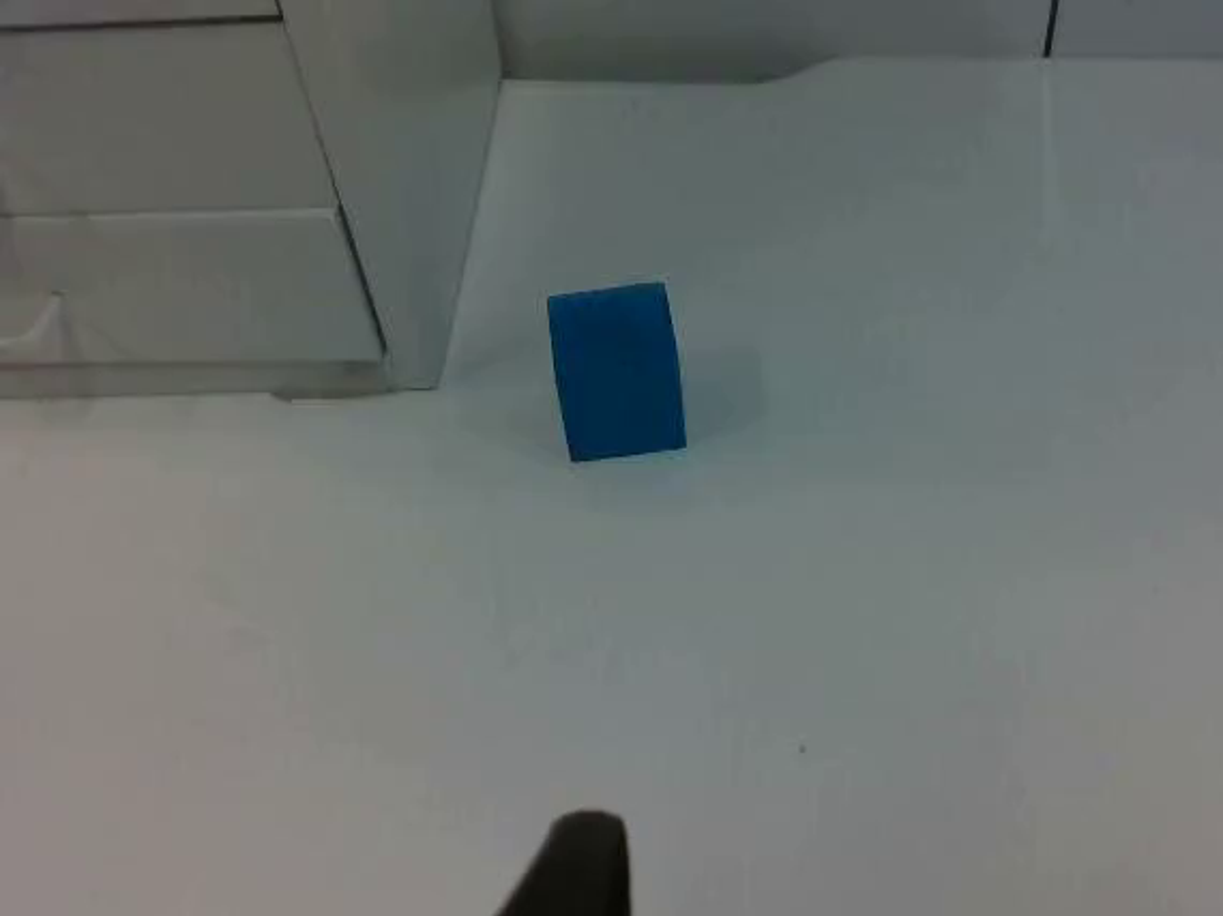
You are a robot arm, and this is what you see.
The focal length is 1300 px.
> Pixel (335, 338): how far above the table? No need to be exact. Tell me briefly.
It's 0.03 meters up.
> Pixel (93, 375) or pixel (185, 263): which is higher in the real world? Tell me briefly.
Pixel (185, 263) is higher.
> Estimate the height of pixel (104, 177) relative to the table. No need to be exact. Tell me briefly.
Its height is 0.12 meters.
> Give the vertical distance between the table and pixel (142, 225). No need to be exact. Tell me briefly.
Its height is 0.09 meters.
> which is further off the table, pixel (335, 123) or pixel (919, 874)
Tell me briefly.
It's pixel (335, 123).
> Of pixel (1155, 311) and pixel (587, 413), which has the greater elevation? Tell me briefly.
Pixel (587, 413) is higher.
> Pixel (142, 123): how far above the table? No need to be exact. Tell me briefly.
Its height is 0.14 meters.
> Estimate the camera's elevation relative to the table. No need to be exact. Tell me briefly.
It's 0.39 meters up.
